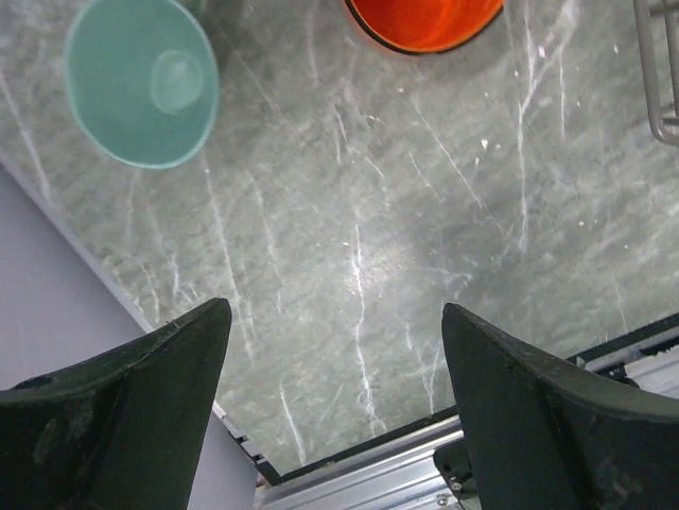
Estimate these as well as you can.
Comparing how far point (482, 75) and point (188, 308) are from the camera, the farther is point (188, 308).
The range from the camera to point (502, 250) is 33.0 cm.
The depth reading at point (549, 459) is 6.9 cm.
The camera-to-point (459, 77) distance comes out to 28.2 cm.
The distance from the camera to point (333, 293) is 34.7 cm.
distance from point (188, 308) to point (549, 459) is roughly 33.0 cm
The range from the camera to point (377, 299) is 34.8 cm.
